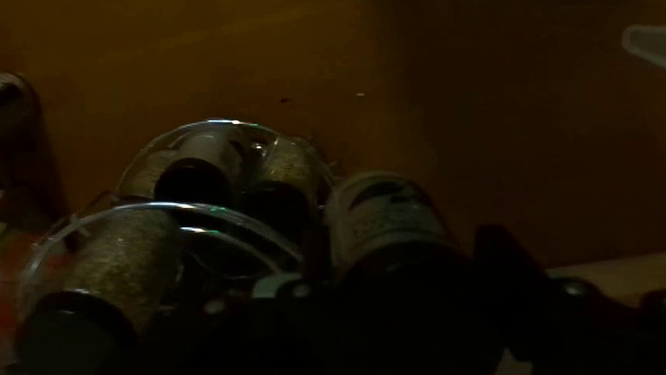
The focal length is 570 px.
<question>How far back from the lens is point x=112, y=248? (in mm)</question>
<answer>Maybe 250 mm.</answer>
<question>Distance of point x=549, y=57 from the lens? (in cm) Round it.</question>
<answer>Estimated at 39 cm.</answer>
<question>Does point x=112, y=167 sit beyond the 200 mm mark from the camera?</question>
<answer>Yes.</answer>
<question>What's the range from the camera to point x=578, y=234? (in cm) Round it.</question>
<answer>44 cm, roughly.</answer>
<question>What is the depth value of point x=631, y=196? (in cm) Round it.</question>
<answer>Somewhere near 43 cm.</answer>
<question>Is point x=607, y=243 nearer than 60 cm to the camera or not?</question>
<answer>Yes.</answer>
